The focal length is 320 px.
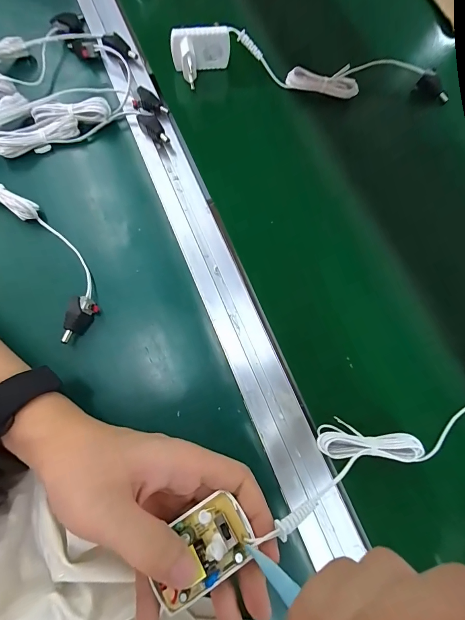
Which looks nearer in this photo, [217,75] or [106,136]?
[106,136]

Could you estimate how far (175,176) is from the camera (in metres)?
0.322

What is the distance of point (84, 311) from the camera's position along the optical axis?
0.864 ft

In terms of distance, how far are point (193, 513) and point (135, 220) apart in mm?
241

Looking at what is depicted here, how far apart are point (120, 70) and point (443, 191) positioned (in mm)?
430

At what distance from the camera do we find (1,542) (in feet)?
0.620

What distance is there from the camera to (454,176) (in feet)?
1.387

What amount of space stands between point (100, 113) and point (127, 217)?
11.0cm

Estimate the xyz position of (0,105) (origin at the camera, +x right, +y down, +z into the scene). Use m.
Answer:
(-0.218, -0.193, 0.303)

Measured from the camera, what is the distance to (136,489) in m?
0.179

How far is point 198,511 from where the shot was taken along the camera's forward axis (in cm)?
19.0

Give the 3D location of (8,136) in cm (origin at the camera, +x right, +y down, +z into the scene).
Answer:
(-21.2, -16.5, 30.6)

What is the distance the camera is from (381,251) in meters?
0.482

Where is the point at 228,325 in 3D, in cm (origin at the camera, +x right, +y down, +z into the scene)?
(-0.3, 1.3, 28.4)

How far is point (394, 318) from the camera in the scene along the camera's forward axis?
503mm

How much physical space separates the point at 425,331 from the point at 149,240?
434 mm

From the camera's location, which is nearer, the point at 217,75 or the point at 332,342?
the point at 217,75

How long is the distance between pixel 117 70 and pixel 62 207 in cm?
17.8

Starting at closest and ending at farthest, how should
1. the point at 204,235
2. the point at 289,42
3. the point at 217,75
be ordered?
the point at 204,235 → the point at 217,75 → the point at 289,42

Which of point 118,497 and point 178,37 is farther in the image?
point 178,37

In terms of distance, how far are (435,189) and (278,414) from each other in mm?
383

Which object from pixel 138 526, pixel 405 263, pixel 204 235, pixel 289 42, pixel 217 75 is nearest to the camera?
pixel 138 526

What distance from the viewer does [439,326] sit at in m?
0.493
